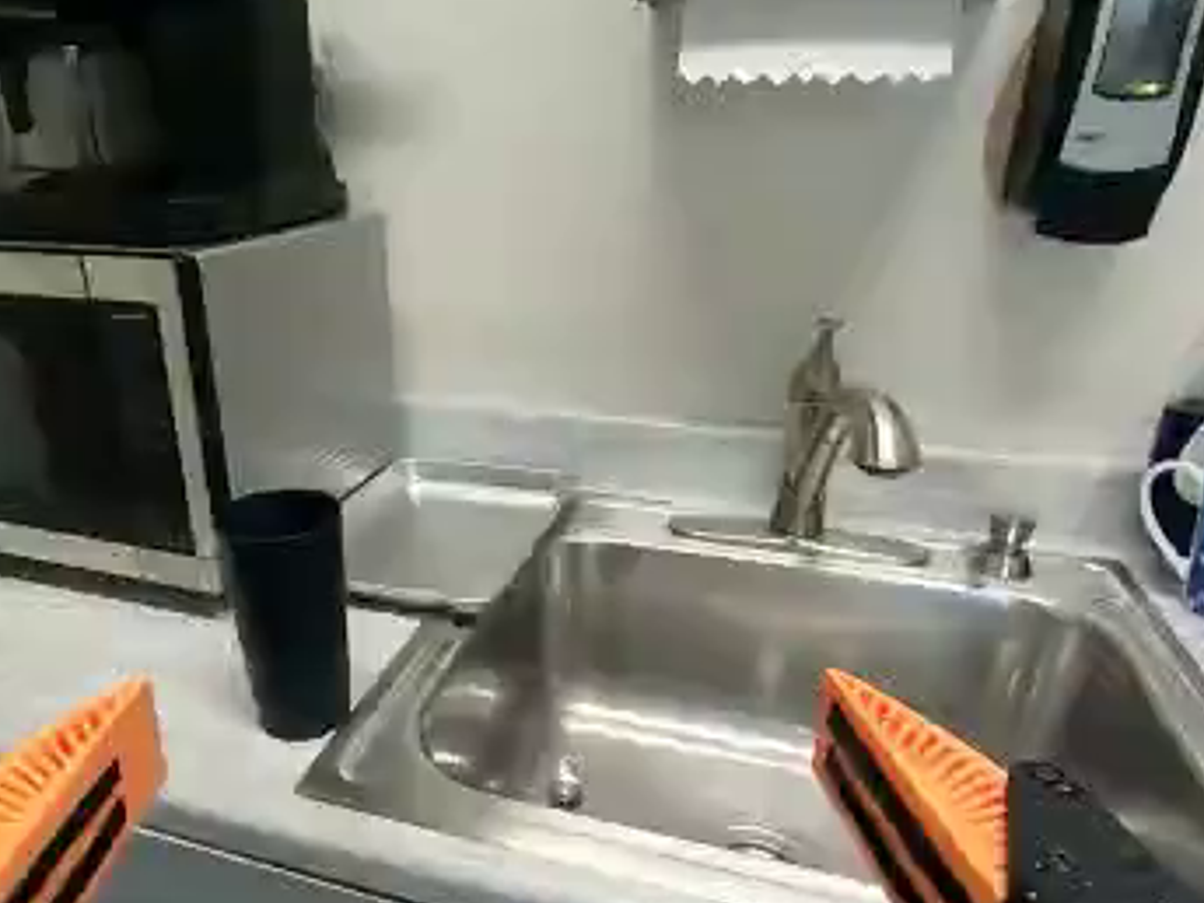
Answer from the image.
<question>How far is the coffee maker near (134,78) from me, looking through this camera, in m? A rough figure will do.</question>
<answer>0.75 m</answer>
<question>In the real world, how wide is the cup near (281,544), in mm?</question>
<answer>74 mm</answer>
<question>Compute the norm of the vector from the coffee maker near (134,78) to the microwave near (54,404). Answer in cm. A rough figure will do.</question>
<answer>31 cm</answer>
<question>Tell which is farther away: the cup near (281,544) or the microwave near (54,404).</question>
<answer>The microwave</answer>
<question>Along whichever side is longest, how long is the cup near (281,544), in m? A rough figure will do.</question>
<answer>0.18 m</answer>
